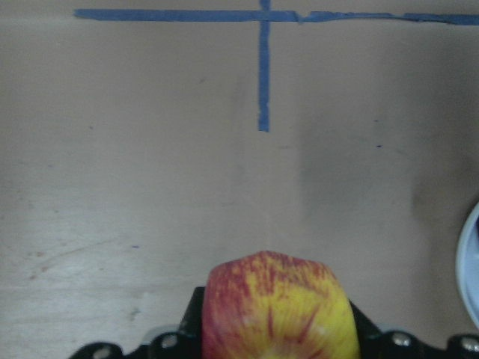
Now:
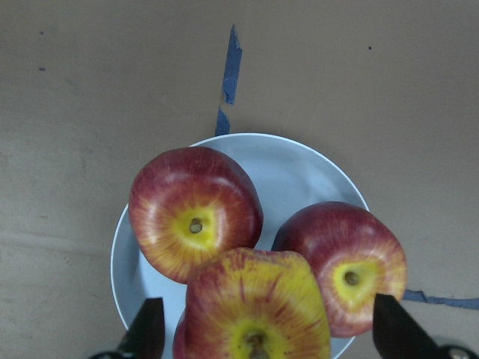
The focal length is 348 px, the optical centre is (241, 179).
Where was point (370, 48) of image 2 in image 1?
out of view
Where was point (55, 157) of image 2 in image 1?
[393, 209]
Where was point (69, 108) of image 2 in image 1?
[399, 172]
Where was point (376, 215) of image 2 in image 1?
out of view
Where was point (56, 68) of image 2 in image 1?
[386, 144]
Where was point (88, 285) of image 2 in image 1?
[428, 299]
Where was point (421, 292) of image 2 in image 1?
out of view
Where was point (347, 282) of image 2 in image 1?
out of view
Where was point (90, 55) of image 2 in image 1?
[408, 131]
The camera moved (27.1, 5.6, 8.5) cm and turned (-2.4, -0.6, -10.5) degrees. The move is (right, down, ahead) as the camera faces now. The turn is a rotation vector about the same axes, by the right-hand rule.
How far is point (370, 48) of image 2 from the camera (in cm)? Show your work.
In image 1: out of view, so can't triangulate
Estimated depth ≈ 24.8 cm
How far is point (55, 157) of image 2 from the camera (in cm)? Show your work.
In image 1: (393, 209)
Lens distortion: small
With the camera's turn undone = (393, 209) rotated by (2.4, 0.6, 10.5) degrees = (390, 222)
Parallax in x = 390 − 55 = 335 px
Pixels from centre = 390 − 241 = 149 px
Depth = (focal length × move right − pixels from centre × move ahead) ÷ parallax = (348 × 27.1 − 149 × 8.5) ÷ 335 = (9430.8 − 1266.5) ÷ 335 = 8164.3 ÷ 335 = 24.4 cm
